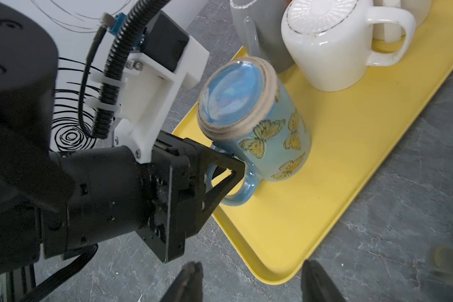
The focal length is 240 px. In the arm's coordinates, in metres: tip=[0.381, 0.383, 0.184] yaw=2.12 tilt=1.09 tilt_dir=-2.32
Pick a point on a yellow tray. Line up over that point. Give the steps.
Yellow tray: pixel (363, 158)
Going straight down, the gripper lands at: (332, 284)
Error right in the image ≈ 0.052 m
Error up in the image ≈ 0.104 m
Image right, in the arm's axes = (cos(yaw), sin(yaw)) = (cos(2.12), sin(2.12)) = (-0.522, 0.853)
Image up, in the arm's axes = (-sin(yaw), cos(yaw)) = (-0.853, -0.522)
Move = error right × image right + error up × image up = 0.052 × (-0.522, 0.853) + 0.104 × (-0.853, -0.522) = (-0.116, -0.010) m
Target = tip + move = (0.381, 0.383) + (-0.116, -0.010) = (0.265, 0.373) m
Length of the move = √((-0.116)² + (-0.010)²) = 0.116 m
Lined up to begin with (within 0.02 m)? 0.116 ≥ 0.02, so no
